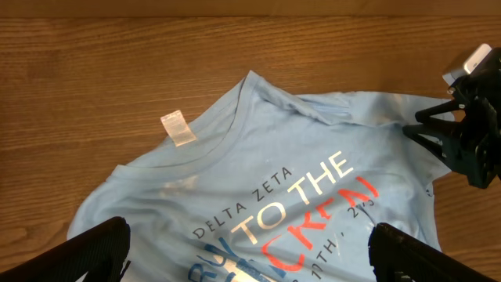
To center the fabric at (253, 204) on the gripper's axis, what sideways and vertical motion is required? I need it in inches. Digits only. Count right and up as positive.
0.1, -5.5
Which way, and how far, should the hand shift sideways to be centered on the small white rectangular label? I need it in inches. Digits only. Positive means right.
-3.8
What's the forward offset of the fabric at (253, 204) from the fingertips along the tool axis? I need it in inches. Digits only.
7.1
